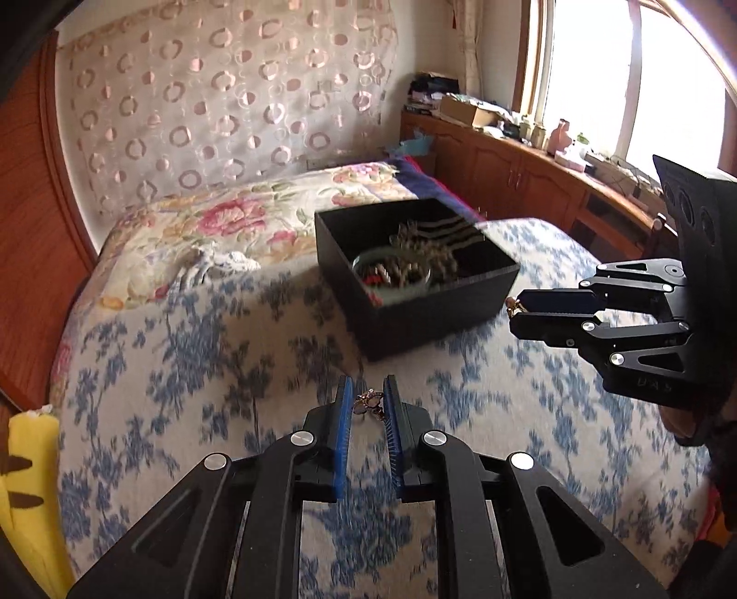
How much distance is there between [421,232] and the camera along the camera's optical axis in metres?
0.275

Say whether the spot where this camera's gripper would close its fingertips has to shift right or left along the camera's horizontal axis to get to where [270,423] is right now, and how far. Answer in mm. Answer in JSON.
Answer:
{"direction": "left", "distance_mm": 61}

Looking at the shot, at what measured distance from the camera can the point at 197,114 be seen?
118.9 centimetres

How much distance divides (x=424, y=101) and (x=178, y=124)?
5.529 feet

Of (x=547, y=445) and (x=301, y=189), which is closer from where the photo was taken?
(x=547, y=445)

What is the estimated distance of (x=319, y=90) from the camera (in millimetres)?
1438

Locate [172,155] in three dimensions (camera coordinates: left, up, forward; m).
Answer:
(1.254, 1.017, 1.281)

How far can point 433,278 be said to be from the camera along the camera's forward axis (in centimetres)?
24.0

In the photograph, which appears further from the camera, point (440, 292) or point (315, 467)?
point (440, 292)

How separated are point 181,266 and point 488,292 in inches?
32.37

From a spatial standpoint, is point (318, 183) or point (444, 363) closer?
point (444, 363)

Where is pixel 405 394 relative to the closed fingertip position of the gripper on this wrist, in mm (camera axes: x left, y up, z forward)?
(-25, -19, 51)

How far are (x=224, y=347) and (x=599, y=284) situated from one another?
26.9 centimetres

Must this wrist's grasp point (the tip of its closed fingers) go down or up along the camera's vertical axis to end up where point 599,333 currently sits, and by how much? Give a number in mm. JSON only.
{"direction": "up", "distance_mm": 25}

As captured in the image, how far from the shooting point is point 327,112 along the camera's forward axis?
156.9cm

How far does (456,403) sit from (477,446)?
33 mm

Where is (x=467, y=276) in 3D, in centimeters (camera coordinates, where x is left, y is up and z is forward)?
(-9.1, 3.4, 24.7)

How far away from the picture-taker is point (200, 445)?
144mm

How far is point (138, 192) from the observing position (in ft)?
4.273

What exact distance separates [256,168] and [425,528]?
2060 millimetres

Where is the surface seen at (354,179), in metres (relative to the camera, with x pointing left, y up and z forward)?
(0.059, 0.597, 1.160)

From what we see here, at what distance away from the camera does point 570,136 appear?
3.288 feet

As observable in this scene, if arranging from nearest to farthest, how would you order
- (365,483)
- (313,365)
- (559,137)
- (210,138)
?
1. (365,483)
2. (313,365)
3. (559,137)
4. (210,138)

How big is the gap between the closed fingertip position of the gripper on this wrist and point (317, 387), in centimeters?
6.3

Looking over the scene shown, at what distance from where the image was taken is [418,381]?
0.188m

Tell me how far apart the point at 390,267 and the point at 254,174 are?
6.167 feet

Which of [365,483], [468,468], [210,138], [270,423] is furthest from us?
[210,138]
